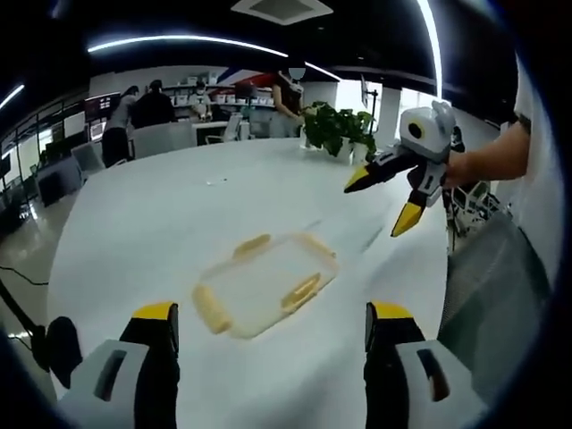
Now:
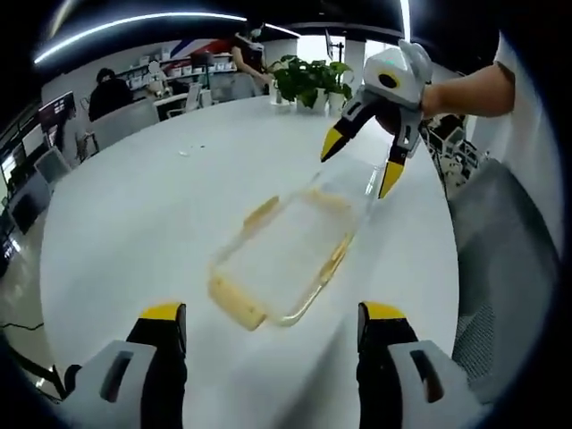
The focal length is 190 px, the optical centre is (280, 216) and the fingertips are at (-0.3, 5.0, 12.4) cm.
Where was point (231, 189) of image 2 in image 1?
[237, 221]
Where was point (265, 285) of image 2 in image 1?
[238, 304]
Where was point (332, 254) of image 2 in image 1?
[296, 288]
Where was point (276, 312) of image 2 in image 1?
[240, 326]
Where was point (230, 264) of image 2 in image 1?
[214, 282]
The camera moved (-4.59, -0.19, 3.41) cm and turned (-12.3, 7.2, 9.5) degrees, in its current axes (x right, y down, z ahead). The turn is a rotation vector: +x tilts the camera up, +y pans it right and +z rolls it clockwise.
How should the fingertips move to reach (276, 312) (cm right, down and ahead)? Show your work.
Match in image 1: (240, 326)
Lens distortion: too large to triangulate
Estimated depth ≈ 15.6 cm
Right of the camera ≈ -0.4 cm
Down from the camera ≈ 8.6 cm
From the fingertips = (right, down, depth) - fingertips = (-0.4, 8.6, 15.6) - (-0.3, 5.0, 12.4) = (-0.1, 3.6, 3.2) cm
Between the fingers? no
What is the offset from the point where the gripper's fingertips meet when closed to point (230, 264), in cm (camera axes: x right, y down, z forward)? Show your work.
Match in image 1: (214, 282)
Lens distortion: too large to triangulate
Estimated depth ≈ 19.2 cm
Right of the camera ≈ -5.4 cm
Down from the camera ≈ 5.0 cm
From the fingertips = (right, down, depth) - fingertips = (-5.4, 5.0, 19.2) - (-0.3, 5.0, 12.4) = (-5.1, 0.0, 6.8) cm
Between the fingers? no
